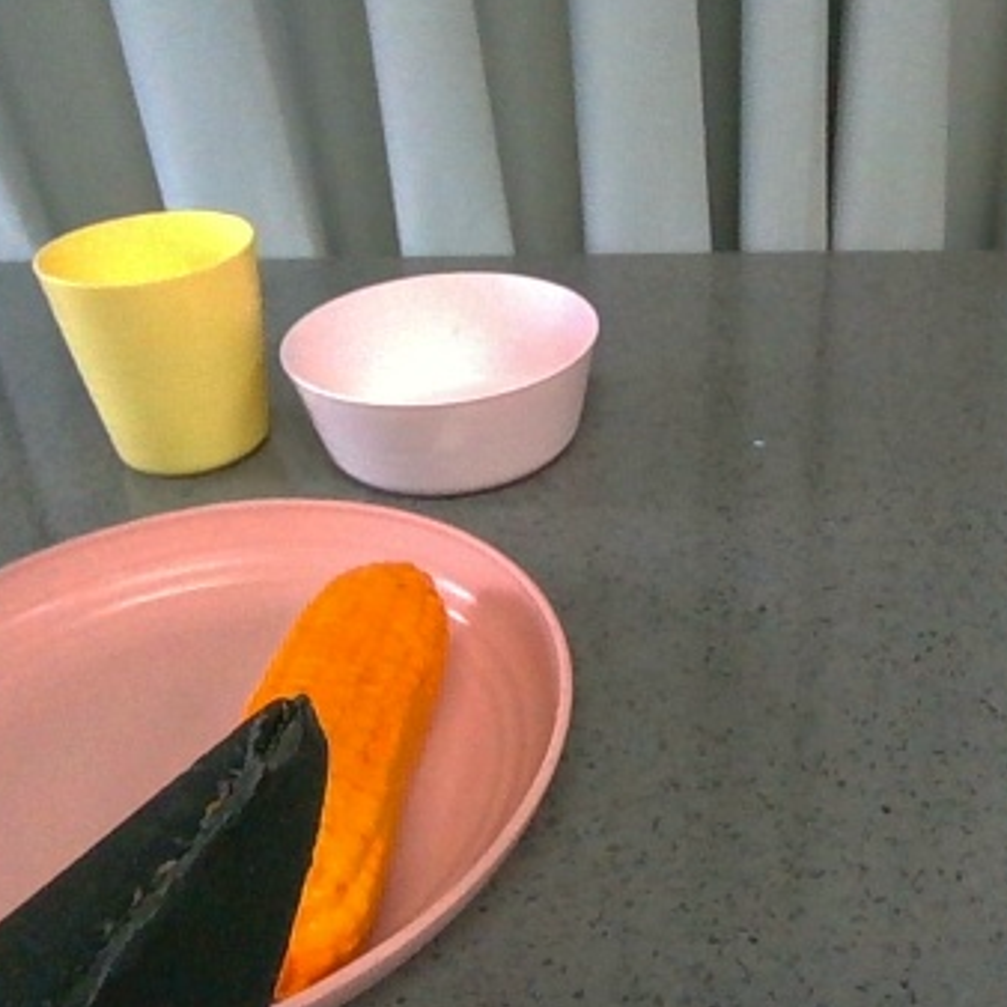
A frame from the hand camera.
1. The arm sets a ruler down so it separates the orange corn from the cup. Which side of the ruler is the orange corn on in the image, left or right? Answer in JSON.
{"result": "right"}
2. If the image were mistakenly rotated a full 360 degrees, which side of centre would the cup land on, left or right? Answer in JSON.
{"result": "left"}
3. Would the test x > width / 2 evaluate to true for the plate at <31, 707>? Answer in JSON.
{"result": "no"}
